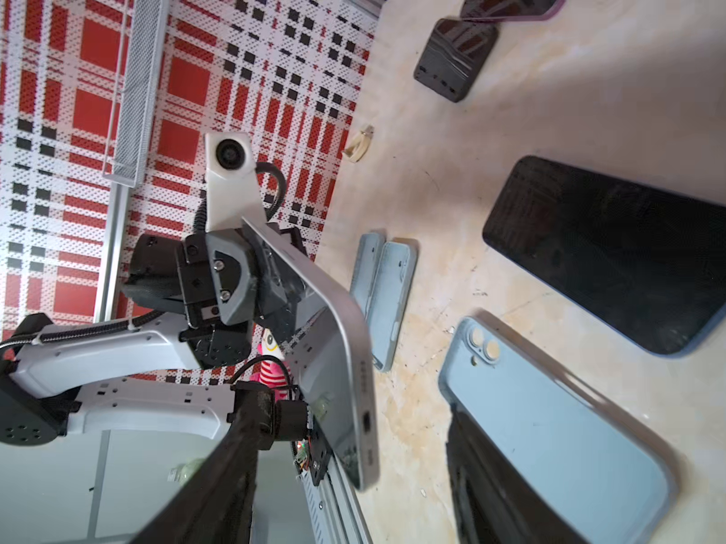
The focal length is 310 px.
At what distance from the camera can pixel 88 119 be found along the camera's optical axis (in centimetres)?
55.9

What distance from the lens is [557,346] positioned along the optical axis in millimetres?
206

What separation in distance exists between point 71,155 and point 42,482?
77.6 cm

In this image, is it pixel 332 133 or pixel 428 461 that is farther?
pixel 332 133

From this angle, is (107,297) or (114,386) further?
(107,297)

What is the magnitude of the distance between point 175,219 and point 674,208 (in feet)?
2.537

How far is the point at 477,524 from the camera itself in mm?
80

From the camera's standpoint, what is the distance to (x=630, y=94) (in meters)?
0.193

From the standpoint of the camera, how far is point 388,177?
468 mm

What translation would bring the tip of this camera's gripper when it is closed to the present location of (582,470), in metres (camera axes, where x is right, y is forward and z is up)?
(0.130, 0.087, -0.058)

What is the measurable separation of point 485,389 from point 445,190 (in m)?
0.193

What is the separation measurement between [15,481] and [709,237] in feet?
4.192

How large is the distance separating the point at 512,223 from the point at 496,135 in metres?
0.093

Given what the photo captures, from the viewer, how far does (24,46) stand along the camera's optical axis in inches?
19.77

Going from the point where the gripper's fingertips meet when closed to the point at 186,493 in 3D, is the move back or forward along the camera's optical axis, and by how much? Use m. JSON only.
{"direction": "back", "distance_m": 0.032}

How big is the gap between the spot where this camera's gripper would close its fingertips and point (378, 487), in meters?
0.312

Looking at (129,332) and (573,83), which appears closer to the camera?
(573,83)

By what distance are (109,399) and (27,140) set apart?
19.77 inches

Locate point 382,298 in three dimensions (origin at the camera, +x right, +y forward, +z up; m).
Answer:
(0.026, 0.418, -0.034)

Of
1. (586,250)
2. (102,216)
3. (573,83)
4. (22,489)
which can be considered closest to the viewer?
(586,250)

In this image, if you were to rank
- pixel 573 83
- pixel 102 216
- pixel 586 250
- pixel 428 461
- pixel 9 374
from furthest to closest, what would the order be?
pixel 102 216 → pixel 9 374 → pixel 428 461 → pixel 573 83 → pixel 586 250

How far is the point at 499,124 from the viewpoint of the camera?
0.936 feet

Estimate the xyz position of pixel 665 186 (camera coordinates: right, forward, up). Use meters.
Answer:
(0.164, 0.170, 0.044)

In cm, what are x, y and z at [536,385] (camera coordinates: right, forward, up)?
(11.8, 21.3, -7.2)

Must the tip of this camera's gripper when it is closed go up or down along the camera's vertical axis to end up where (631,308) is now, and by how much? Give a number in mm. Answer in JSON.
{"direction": "up", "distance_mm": 30}

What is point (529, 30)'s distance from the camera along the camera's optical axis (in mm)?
273

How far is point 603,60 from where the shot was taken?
0.212m
